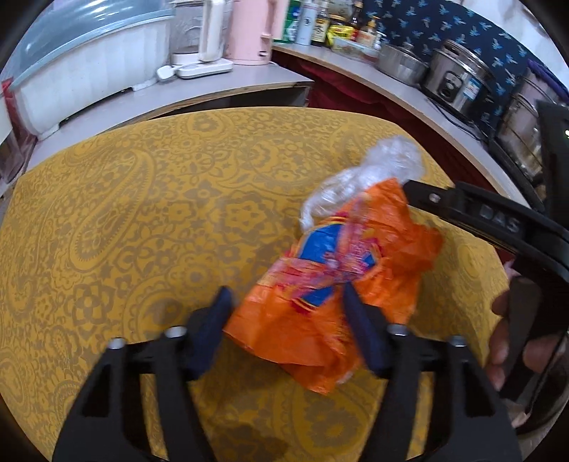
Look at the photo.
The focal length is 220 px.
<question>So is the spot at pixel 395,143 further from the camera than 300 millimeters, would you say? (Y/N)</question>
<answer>N</answer>
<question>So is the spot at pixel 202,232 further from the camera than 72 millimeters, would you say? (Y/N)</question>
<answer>Y</answer>
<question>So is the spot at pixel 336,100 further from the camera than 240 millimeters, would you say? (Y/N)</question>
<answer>Y</answer>
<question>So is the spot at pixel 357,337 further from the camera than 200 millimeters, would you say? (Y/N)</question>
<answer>N</answer>
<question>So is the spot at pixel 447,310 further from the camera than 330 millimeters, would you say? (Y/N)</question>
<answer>N</answer>
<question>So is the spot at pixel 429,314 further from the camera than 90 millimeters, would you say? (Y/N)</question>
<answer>Y</answer>
